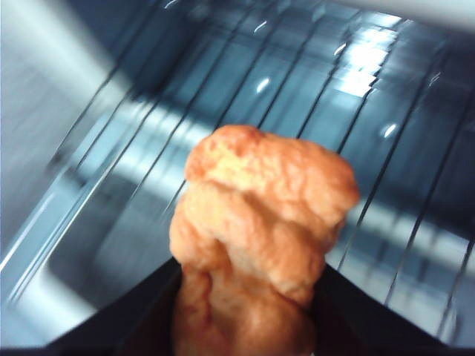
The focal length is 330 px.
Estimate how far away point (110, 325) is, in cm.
7.4
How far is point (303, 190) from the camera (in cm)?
9.3
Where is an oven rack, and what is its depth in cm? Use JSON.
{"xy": [355, 134], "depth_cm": 24.3}
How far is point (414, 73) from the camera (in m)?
0.247
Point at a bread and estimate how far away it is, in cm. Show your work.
Position in the image: (260, 222)
Edges: (170, 230), (323, 269)
Span in pixels = √((323 − 170)² + (269 − 230)²) = 158 px
Physical span ≈ 4.5 cm
Distance = focal length × physical span ÷ span in pixels = 330 × 4.5 ÷ 158 = 9.4 cm
